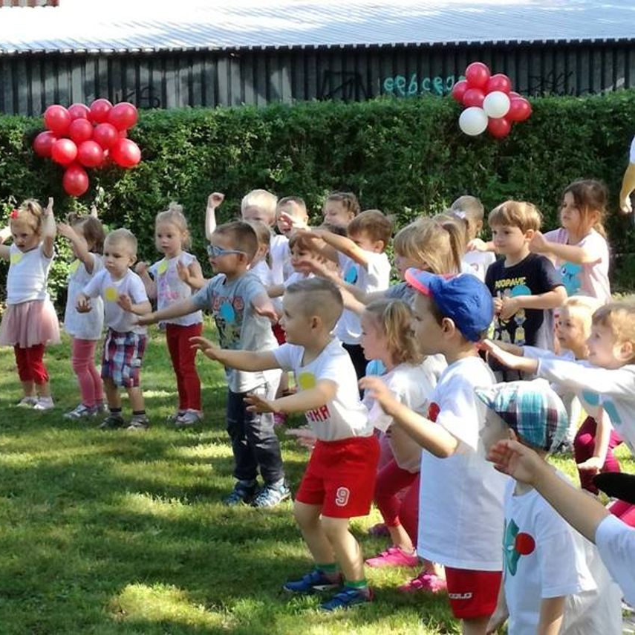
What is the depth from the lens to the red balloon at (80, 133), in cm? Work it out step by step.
Edges: (77, 118), (77, 145)
Actual size parallel to the image plane ≈ 29.3 cm
Apparent size = 145 − 118 = 27 px
Focal length ≈ 1120 px
Distance = focal length × actual size / apparent size = 1120 × 29.3 / 27 = 1215.4 cm
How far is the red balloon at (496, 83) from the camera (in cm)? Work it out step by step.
Edges: (484, 90), (512, 90)
Actual size parallel to the image plane ≈ 34.2 cm
Apparent size = 512 − 484 = 28 px
Distance = focal length × actual size / apparent size = 1120 × 34.2 / 28 = 1368.0 cm
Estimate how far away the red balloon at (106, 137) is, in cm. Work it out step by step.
Edges: (95, 125), (114, 143)
Actual size parallel to the image plane ≈ 29.9 cm
Apparent size = √((114 − 95)² + (143 − 125)²) = 26 px
Distance = focal length × actual size / apparent size = 1120 × 29.9 / 26 = 1288.0 cm
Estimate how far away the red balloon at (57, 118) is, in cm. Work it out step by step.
Edges: (57, 104), (57, 135)
Actual size parallel to the image plane ≈ 33.8 cm
Apparent size = 135 − 104 = 31 px
Distance = focal length × actual size / apparent size = 1120 × 33.8 / 31 = 1221.2 cm
